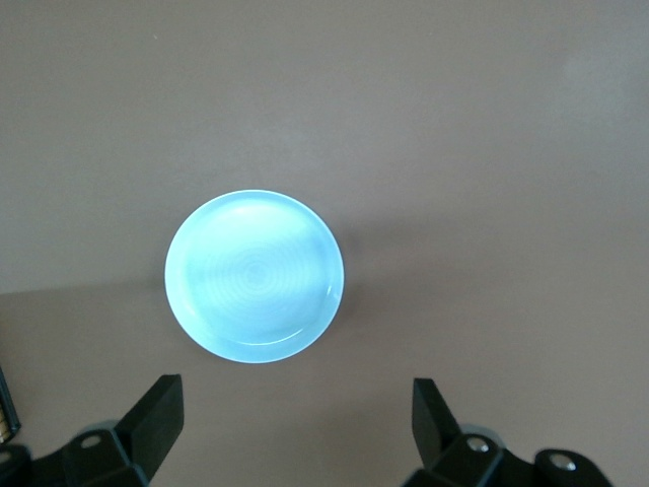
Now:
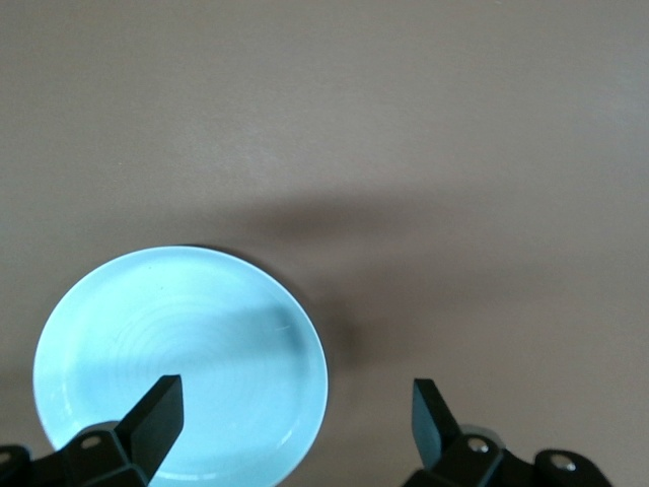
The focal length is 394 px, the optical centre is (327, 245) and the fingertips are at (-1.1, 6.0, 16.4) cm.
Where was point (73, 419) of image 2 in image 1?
[185, 304]
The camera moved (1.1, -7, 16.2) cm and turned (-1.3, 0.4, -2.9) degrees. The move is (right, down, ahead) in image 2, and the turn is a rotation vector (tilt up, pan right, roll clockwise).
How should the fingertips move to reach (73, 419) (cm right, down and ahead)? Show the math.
In image 1: (185, 304)
Lens distortion: small
Corrected for the turn = (185, 304) rotated by (1.3, -0.4, 2.9) degrees = (180, 288)
Parallax in y = 288 − 419 = -131 px
Pixels from centre = 288 − 245 = 43 px
Depth = (focal length × move down − pixels from centre × move ahead) / parallax = (394 × (-7) − 43 × 16.2) / (-131) = (-2758 − 696.6) / (-131) = -3454.6 / (-131) = 26.4 cm
Right of the camera ≈ -17.2 cm
Down from the camera ≈ 11.9 cm
From the fingertips = (right, down, depth) − fingertips = (-17.2, 11.9, 26.4) − (-1.1, 6.0, 16.4) = (-16.1, 5.9, 10.0) cm
If I closed now, would that point be between the fingertips? no
